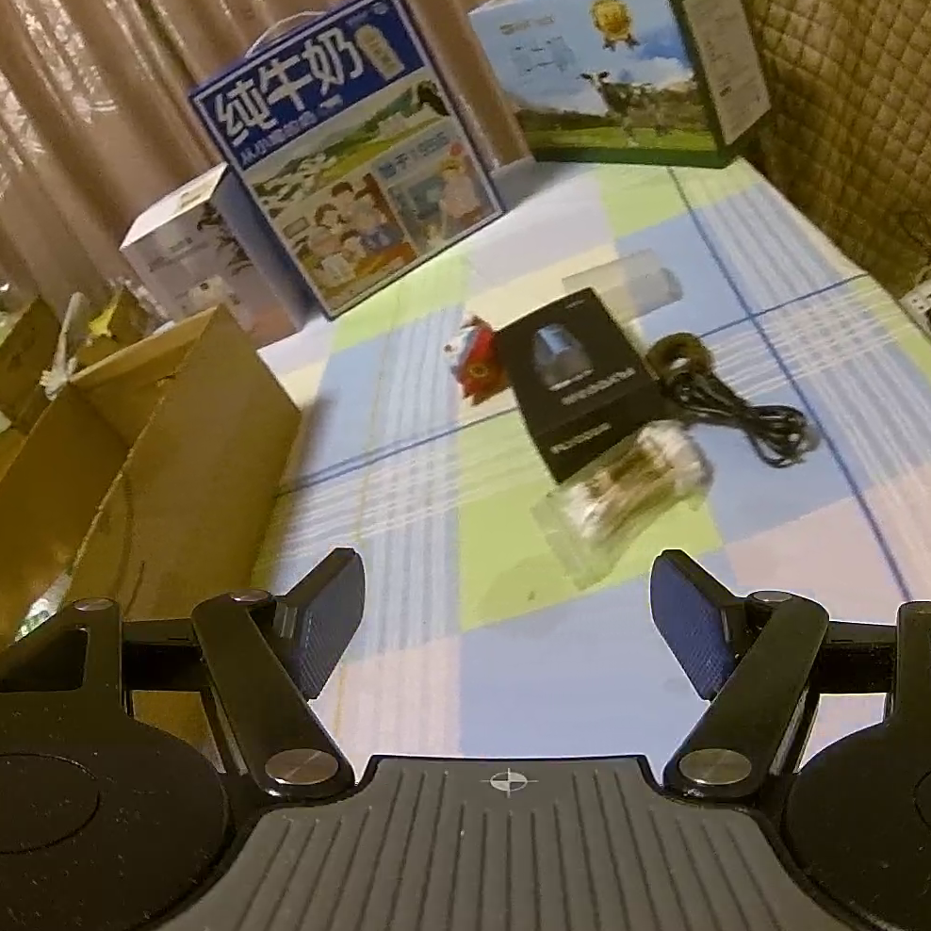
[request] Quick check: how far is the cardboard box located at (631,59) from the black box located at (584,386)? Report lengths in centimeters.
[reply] Around 37.7 cm
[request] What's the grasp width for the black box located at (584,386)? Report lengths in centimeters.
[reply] Around 7.8 cm
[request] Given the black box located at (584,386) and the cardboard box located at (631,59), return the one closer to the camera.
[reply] The black box
